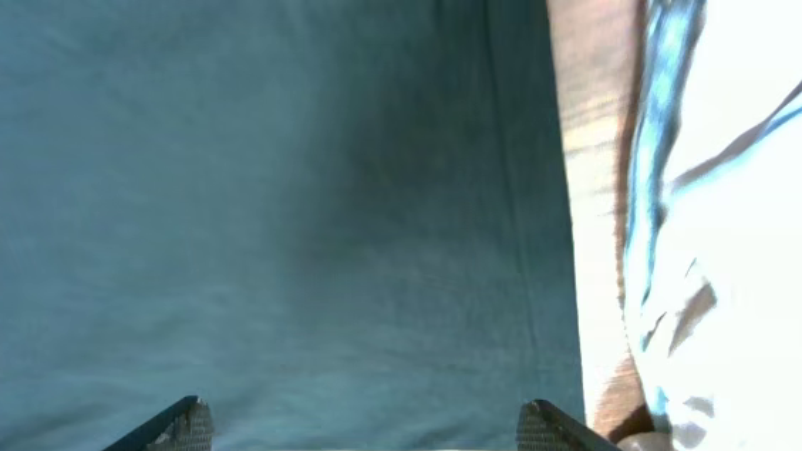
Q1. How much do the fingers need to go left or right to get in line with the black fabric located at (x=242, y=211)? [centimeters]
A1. 4.9 centimeters left

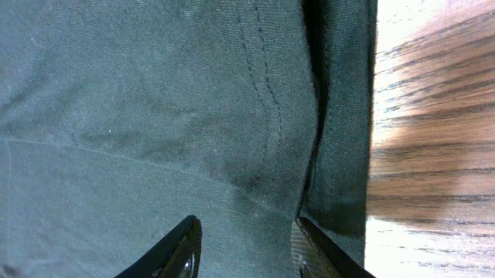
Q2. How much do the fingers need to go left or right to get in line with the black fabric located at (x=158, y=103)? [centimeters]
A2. 4.4 centimeters left

